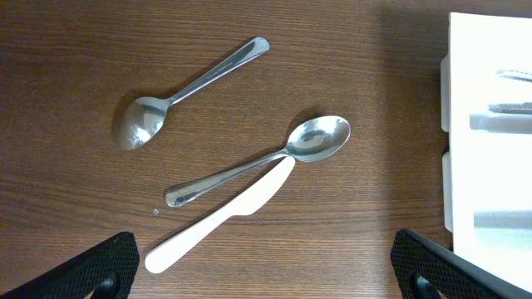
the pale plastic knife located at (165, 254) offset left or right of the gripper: 10 cm left.
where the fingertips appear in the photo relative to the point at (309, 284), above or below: Above.
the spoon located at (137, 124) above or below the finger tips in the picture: Above.
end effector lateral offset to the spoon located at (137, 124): 13 cm left.
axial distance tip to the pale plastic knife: 12 cm.
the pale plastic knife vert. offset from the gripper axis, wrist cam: 14 cm down.
